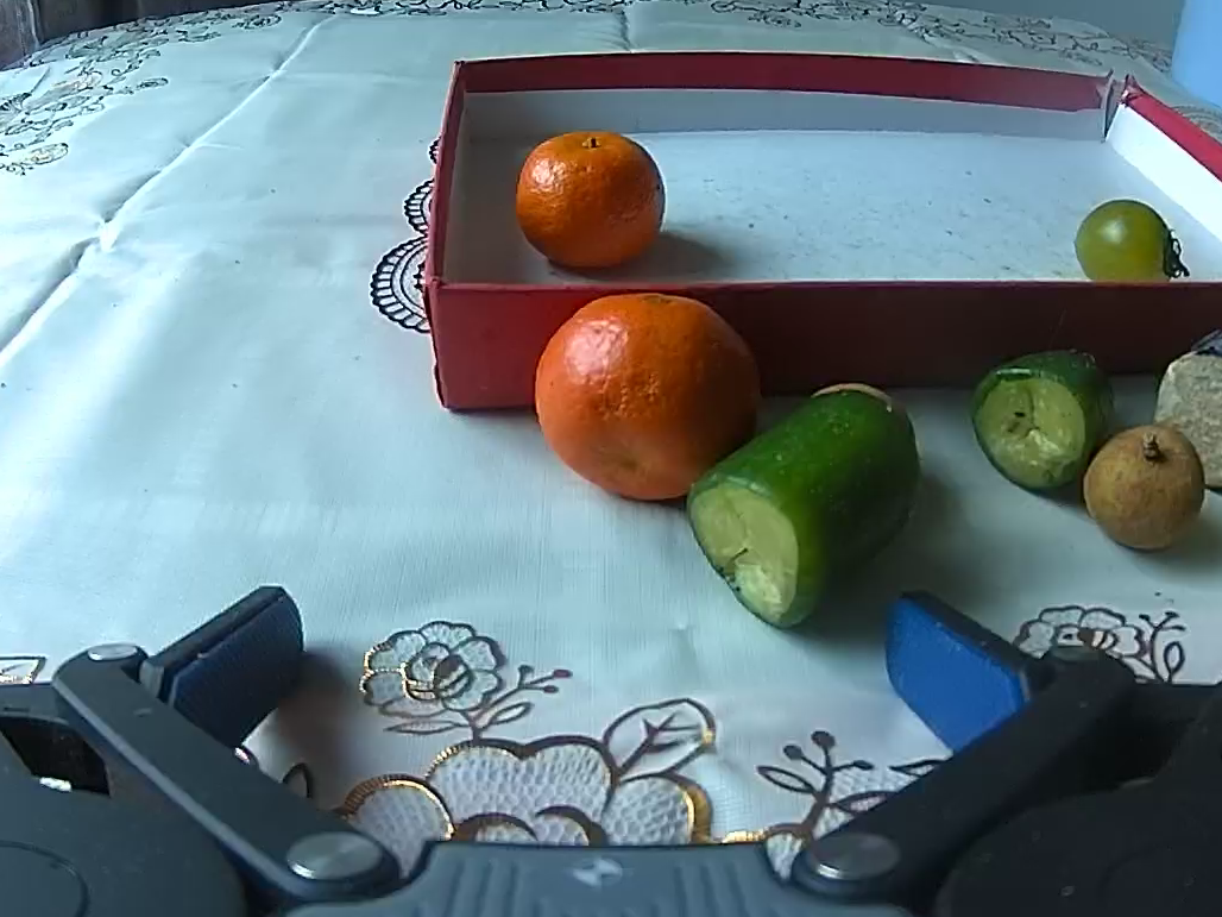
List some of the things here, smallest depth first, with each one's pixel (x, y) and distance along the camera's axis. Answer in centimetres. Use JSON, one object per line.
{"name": "green cucumber piece", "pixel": [816, 495], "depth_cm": 14.7}
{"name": "green cucumber piece", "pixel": [1039, 419], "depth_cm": 18.1}
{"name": "green cherry tomato", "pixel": [1121, 239], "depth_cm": 24.7}

